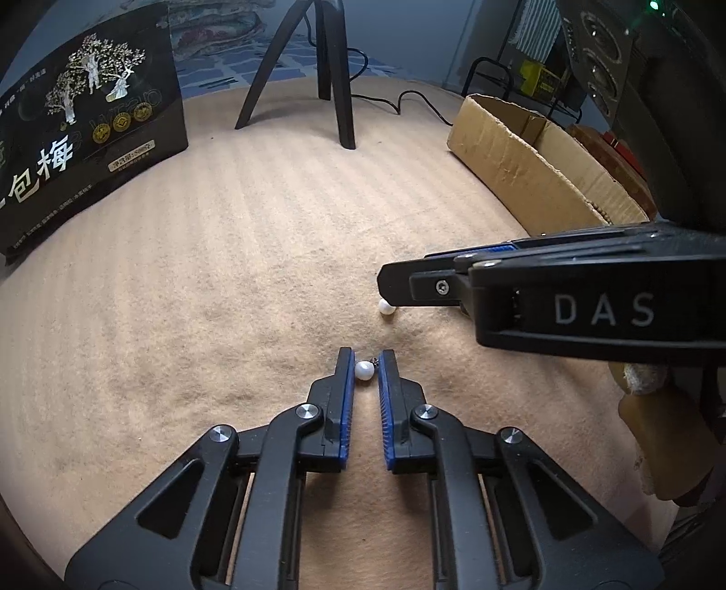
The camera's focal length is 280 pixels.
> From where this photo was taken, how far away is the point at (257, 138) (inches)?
8.6 inches
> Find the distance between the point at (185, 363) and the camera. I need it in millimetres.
105 millimetres
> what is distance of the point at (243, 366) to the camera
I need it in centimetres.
11.1 centimetres
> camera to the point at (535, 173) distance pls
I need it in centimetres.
16.4 centimetres
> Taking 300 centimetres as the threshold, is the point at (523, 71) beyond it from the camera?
no
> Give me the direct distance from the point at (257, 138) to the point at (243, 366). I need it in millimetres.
206 millimetres
